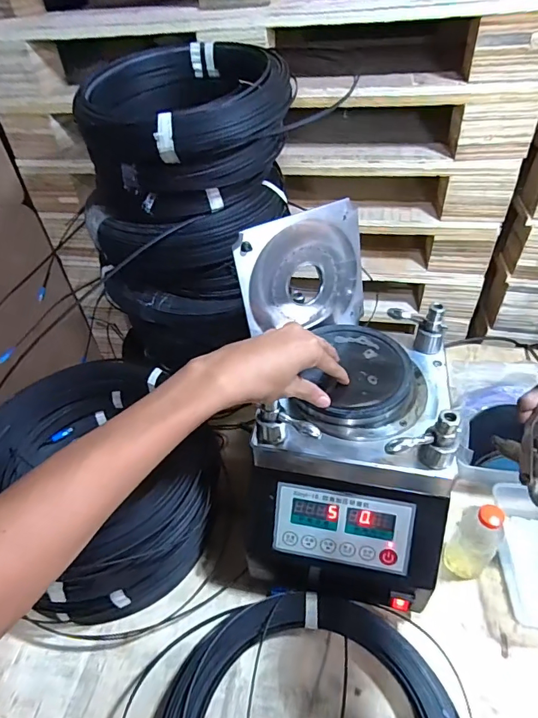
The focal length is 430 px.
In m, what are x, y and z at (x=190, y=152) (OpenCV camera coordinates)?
(-0.107, -0.279, 0.588)

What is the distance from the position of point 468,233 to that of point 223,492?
70.0 cm

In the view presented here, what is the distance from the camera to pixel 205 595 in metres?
0.581

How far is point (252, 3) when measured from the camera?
27.30 inches

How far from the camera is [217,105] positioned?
572 millimetres

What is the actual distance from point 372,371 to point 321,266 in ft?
0.485

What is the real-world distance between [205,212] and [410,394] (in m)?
0.390

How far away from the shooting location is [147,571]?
533 mm

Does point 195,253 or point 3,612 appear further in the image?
point 195,253

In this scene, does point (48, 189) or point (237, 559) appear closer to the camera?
point (237, 559)

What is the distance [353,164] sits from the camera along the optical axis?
83.6 cm

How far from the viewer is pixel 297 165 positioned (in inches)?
33.59

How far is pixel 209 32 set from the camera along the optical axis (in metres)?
0.732

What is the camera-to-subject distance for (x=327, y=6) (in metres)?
0.706

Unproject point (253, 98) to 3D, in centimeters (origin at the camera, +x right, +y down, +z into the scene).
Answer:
(-2.0, -35.3, 58.9)

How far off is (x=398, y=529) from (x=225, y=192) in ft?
1.657

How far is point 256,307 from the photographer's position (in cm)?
52.2

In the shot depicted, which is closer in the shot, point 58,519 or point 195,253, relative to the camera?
point 58,519

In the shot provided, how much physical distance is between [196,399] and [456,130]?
2.370 ft

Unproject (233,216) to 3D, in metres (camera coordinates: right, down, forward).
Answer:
(-0.054, -0.217, 0.663)

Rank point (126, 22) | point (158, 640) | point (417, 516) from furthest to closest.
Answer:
point (126, 22)
point (158, 640)
point (417, 516)

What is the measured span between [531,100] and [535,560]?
0.713m

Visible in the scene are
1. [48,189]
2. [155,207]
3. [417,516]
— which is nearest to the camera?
[417,516]
